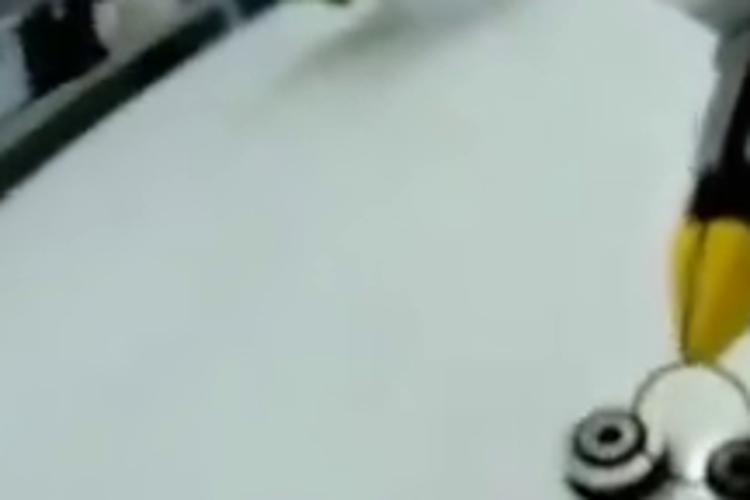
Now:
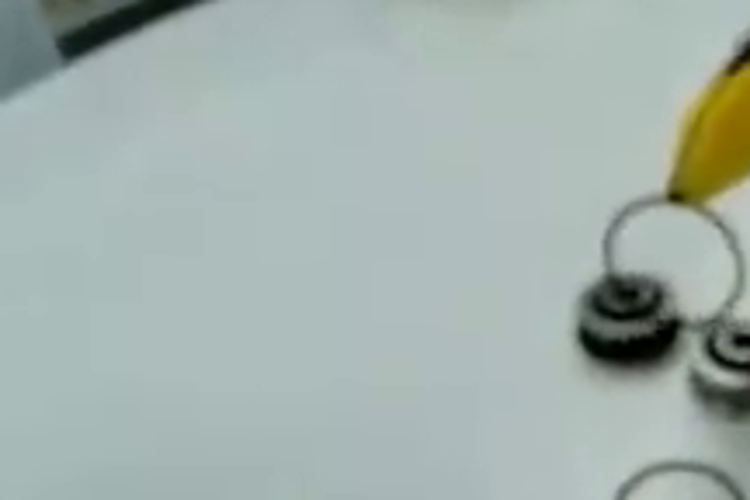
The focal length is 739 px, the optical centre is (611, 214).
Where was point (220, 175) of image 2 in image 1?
[149, 354]
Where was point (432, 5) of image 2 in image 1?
[314, 93]
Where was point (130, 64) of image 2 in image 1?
[26, 225]
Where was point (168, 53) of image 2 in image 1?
[61, 207]
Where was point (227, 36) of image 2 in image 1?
[115, 176]
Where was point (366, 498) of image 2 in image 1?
out of view
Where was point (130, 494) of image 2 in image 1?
out of view
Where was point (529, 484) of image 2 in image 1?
out of view
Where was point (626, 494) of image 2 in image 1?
out of view
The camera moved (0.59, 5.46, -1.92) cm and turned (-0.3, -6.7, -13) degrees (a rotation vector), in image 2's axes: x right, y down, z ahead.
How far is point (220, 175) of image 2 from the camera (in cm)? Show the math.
In image 1: (149, 354)
Lens distortion: too large to triangulate
Estimated depth ≈ 48.4 cm
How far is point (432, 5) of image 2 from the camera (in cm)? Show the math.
In image 1: (314, 93)
Lens distortion: too large to triangulate
Estimated depth ≈ 82.5 cm
